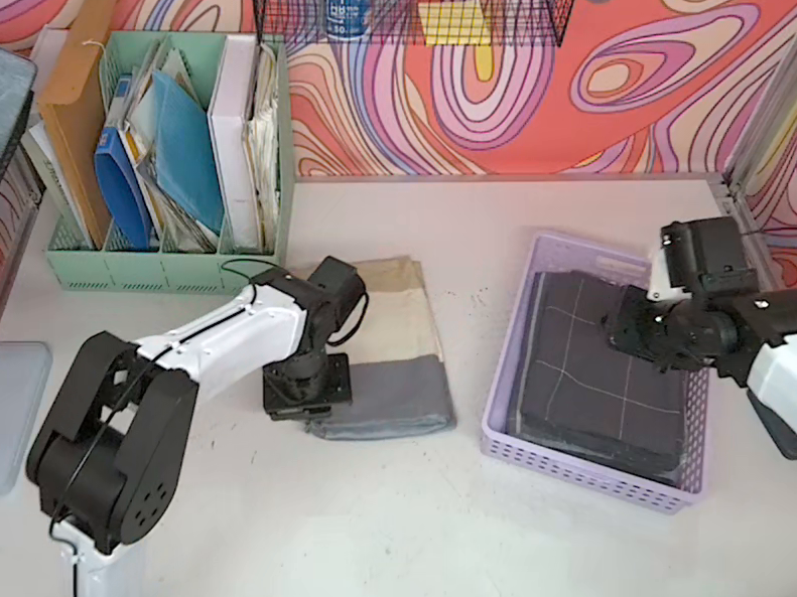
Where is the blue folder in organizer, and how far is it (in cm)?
(124, 188), 99.7 cm
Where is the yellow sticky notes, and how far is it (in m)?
(468, 20), 0.930 m
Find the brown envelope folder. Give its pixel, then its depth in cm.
(74, 103), 83.8 cm
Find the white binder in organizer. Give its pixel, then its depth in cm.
(236, 82), 97.6 cm
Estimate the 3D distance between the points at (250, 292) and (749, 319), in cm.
41.3
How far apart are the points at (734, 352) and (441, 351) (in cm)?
45.7
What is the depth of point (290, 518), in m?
0.90
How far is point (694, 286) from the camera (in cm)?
66.1
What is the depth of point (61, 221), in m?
1.07
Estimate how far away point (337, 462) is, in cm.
91.7
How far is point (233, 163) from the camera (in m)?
0.97
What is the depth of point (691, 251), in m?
0.66
